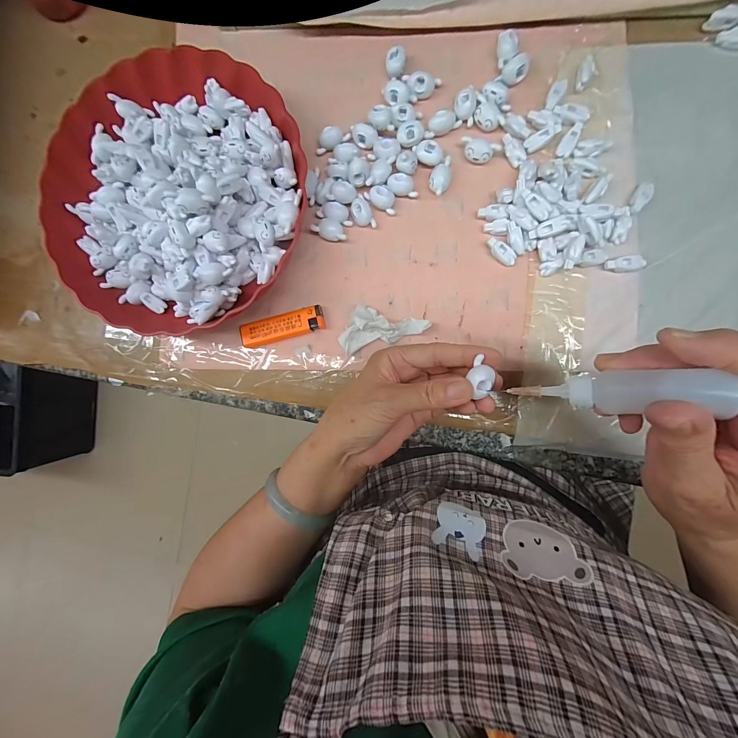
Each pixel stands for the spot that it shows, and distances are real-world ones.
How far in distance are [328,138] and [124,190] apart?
0.19 meters

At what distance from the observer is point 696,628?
17.1 centimetres

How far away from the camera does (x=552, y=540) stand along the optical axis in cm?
20.8

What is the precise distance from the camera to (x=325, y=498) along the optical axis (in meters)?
0.25

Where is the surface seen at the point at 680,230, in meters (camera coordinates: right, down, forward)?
(0.261, -0.116, 0.268)

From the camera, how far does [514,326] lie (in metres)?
0.28

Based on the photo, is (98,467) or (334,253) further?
(98,467)

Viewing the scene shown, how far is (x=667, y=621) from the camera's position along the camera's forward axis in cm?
17.4

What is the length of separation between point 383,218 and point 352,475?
230mm

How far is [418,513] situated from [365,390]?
90 millimetres

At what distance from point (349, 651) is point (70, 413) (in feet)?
4.62

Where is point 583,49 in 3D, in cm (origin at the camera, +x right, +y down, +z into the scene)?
(18.7, -27.9, 27.9)

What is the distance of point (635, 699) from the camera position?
0.14 meters

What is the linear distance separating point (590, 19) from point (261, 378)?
43.3 cm

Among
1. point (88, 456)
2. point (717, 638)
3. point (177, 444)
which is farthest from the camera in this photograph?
point (177, 444)

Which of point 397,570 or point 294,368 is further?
point 294,368

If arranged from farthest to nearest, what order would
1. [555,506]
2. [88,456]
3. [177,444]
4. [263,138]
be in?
1. [177,444]
2. [88,456]
3. [555,506]
4. [263,138]

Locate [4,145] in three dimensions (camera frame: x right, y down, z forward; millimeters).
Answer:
(-415, -255, 364)

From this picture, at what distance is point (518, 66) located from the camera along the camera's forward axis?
27.5cm

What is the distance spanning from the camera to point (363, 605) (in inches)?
6.79

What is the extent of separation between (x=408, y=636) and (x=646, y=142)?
0.41 meters

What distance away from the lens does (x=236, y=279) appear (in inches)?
11.74

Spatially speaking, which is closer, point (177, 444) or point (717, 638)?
point (717, 638)
